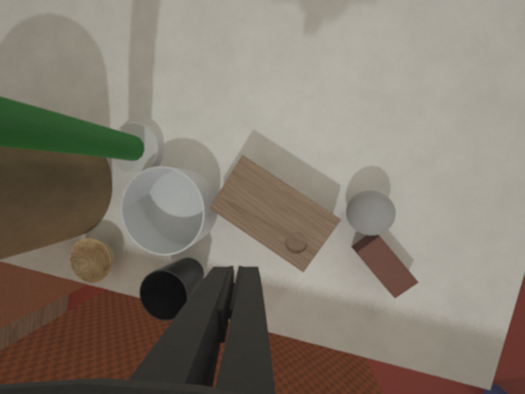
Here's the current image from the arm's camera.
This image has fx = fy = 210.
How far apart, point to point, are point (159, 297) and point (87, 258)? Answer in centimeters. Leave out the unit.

18

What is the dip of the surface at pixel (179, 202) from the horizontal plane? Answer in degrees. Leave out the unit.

0

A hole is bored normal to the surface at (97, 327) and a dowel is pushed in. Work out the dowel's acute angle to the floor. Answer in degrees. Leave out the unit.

0

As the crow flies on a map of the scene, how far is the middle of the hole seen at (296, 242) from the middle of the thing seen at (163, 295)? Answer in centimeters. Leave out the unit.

21

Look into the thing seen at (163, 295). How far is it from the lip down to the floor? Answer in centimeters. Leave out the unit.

8

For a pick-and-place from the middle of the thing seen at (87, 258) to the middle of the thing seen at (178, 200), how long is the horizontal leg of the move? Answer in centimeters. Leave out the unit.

18

